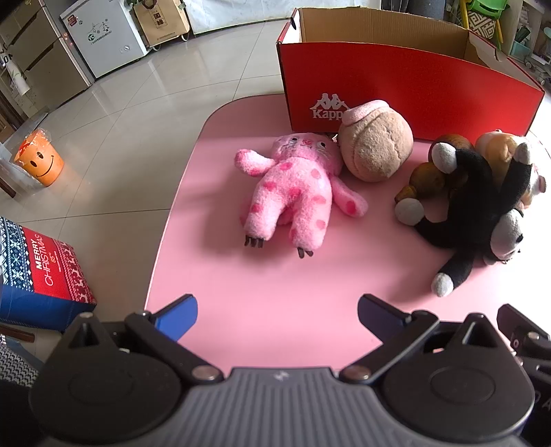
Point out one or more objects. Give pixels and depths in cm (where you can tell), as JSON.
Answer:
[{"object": "orange smiley bucket", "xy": [40, 162]}, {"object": "brown plush", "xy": [427, 175], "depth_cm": 21.2}, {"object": "black monkey plush", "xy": [472, 203], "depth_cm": 17.4}, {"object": "open red cardboard box", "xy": [413, 86], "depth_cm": 20.9}, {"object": "pink table", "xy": [276, 292], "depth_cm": 21.9}, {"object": "white cabinet", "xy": [103, 38]}]

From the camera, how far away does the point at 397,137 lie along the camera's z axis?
0.664ft

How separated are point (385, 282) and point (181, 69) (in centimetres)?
129.7

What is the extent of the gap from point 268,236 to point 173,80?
1.14 metres

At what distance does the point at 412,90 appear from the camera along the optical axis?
21.5 cm

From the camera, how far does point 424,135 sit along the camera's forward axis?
0.26m

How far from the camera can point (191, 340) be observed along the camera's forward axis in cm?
20.9

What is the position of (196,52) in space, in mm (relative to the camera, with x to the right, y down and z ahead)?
(-465, -1017, 1080)

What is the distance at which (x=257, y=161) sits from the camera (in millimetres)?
228

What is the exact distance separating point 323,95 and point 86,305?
657mm

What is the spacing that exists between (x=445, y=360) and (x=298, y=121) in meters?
0.28

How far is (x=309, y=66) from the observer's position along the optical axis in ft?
0.69

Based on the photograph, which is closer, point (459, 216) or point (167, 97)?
point (459, 216)

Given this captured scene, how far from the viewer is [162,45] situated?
1.28 metres

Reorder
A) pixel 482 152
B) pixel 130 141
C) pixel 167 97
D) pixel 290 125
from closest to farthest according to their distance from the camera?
pixel 482 152, pixel 290 125, pixel 130 141, pixel 167 97

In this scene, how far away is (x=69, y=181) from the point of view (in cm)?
77.6

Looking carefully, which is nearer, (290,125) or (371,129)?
(371,129)

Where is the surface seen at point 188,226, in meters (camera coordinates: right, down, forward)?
(-0.099, -0.012, 0.263)
